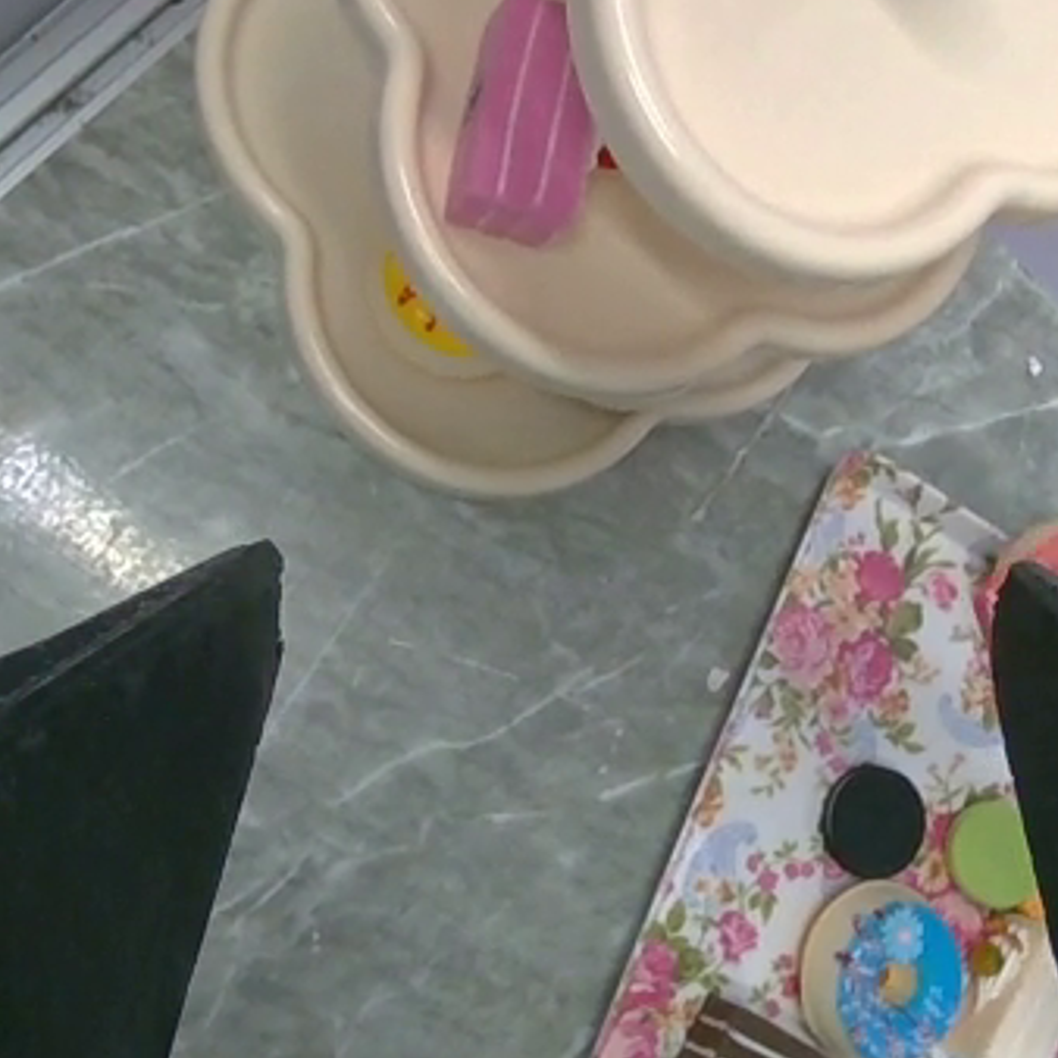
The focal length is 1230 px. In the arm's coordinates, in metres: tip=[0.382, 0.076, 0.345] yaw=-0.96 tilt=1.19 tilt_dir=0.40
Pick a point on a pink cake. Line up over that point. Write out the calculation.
Pink cake: pixel (521, 167)
Spot straight below the gripper: (250, 690)
Error right in the image ≈ 0.038 m
Error up in the image ≈ 0.137 m
Image right, in the arm's axes = (cos(yaw), sin(yaw)) = (cos(-0.96), sin(-0.96)) = (0.574, -0.819)
Image up, in the arm's axes = (-sin(yaw), cos(yaw)) = (0.819, 0.574)
Move = error right * image right + error up * image up = 0.038 * (0.574, -0.819) + 0.137 * (0.819, 0.574) = (0.134, 0.048) m
Target = tip + move = (0.382, 0.076) + (0.134, 0.048) = (0.516, 0.124) m
Length of the move = sqrt(0.134^2 + 0.048^2) = 0.142 m
Lined up before the move (within 0.02 m)? 0.142 >= 0.02, so no
